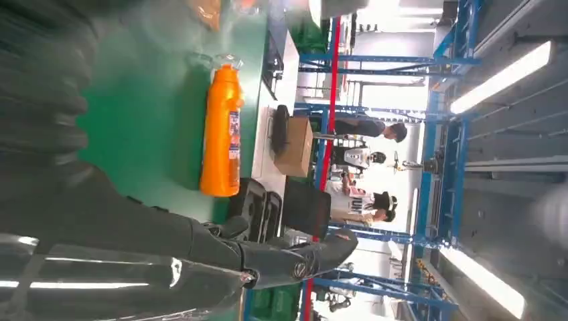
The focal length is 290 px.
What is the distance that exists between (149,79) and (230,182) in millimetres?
251

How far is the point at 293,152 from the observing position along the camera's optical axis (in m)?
1.184

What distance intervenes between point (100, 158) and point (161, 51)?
196 millimetres

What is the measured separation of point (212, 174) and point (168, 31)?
265 millimetres

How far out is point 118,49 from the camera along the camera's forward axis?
1.202ft

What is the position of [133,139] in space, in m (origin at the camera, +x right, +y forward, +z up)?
(-0.215, 0.411, 0.033)

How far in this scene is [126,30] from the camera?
0.375 metres

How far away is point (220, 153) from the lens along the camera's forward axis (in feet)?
1.877

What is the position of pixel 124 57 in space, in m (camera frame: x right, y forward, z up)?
(-0.211, 0.378, 0.138)

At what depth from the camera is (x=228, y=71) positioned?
0.583 m

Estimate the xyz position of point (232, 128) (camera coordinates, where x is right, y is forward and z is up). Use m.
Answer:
(-0.107, 0.593, 0.069)

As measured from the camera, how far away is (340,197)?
10.066 feet

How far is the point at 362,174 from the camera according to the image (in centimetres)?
387.1

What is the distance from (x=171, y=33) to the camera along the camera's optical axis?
0.472 metres

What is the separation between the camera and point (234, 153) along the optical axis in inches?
23.63
